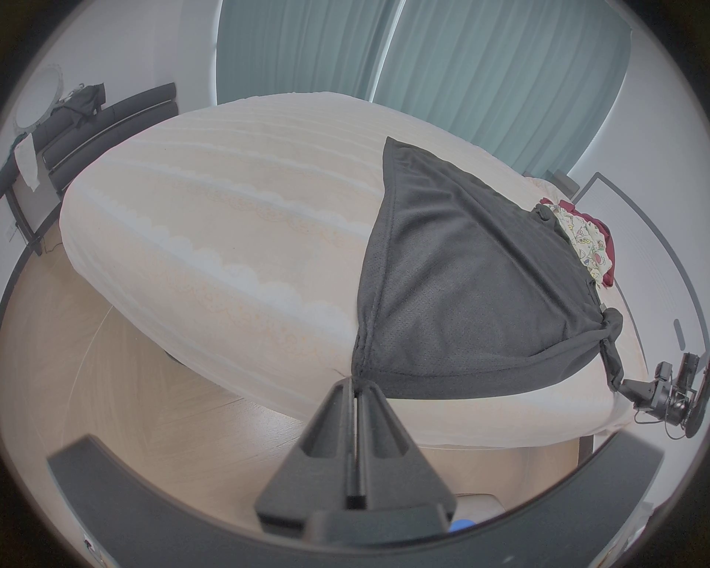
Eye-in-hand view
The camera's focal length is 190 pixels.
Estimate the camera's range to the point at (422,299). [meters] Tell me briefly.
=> Looking through the camera, the point at (422,299) is about 0.124 m away.
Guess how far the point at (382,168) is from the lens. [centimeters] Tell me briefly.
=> The distance from the camera to the point at (382,168) is 24.1 cm.
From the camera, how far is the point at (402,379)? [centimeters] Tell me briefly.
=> The camera sees the point at (402,379) at a depth of 9.9 cm.
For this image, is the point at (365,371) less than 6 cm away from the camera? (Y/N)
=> N.
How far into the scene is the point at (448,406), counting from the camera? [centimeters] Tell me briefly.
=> The point at (448,406) sits 10.3 cm from the camera.
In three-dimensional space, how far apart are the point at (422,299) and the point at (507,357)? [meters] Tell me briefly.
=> Measured in 3D, the distance from the point at (422,299) to the point at (507,357) is 0.085 m.
